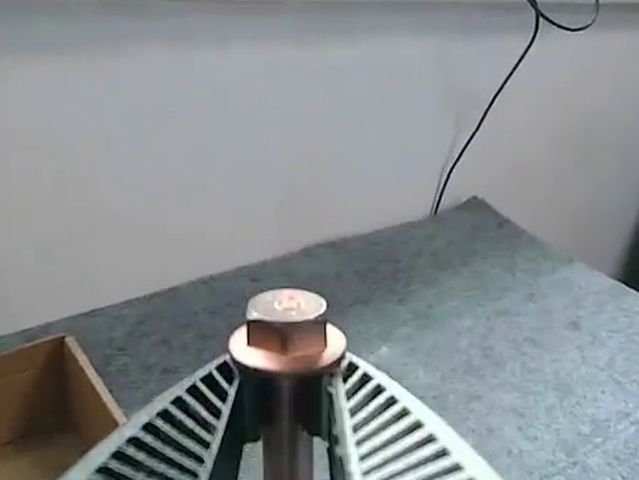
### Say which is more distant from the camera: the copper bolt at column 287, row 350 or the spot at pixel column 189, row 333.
It would be the spot at pixel column 189, row 333.

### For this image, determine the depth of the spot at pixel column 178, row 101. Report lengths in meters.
Close to 0.450 meters.

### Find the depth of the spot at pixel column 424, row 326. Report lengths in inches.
The spot at pixel column 424, row 326 sits about 20.6 inches away.

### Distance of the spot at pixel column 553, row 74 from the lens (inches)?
Close to 28.1 inches.

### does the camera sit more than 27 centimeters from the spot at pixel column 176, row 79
Yes.

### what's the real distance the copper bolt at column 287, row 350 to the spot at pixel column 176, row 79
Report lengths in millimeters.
About 367 millimeters, straight-line.

